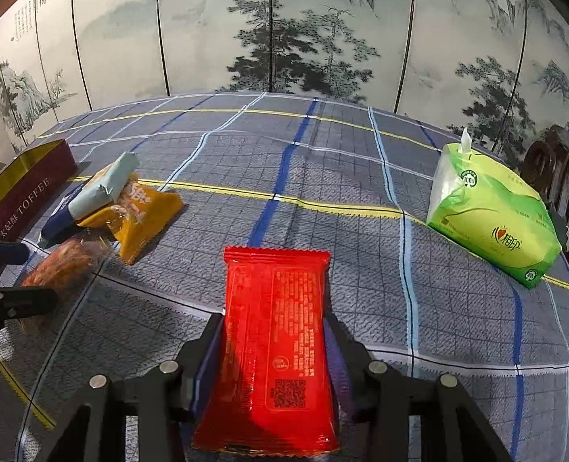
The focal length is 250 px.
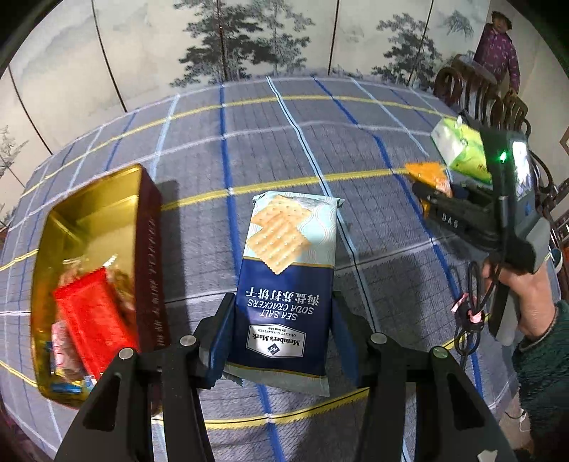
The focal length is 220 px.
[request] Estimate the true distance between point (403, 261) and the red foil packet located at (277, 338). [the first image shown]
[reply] 102 millimeters
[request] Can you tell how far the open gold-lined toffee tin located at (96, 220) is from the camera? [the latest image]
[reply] 208 millimeters
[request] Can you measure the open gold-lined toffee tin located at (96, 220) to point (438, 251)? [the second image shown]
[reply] 418 millimeters
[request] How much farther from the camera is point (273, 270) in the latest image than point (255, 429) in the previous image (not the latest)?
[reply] 42 millimeters
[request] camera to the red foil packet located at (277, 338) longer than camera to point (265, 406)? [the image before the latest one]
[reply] yes
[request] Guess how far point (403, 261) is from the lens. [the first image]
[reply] 155 millimeters
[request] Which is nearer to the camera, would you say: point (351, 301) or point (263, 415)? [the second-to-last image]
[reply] point (263, 415)
